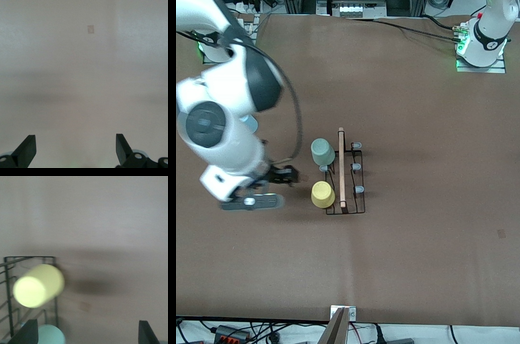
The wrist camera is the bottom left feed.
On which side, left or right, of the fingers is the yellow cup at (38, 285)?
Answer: Going by the photo, left.
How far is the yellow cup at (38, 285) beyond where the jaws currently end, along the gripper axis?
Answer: I'd say 6 in.
